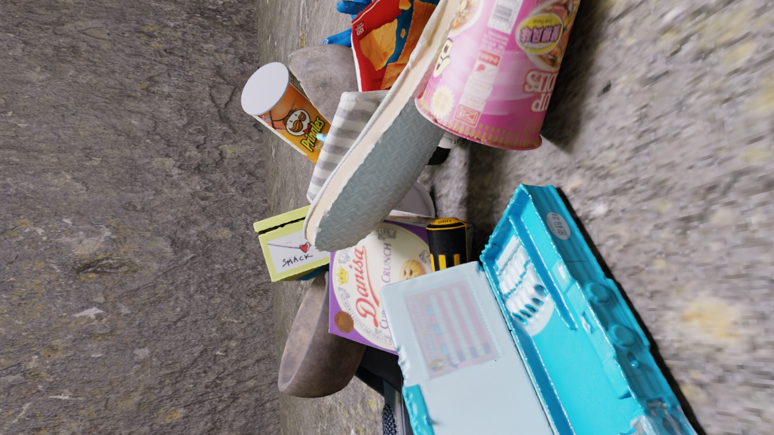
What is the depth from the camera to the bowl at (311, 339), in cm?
70.6
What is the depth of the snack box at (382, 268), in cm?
57.1
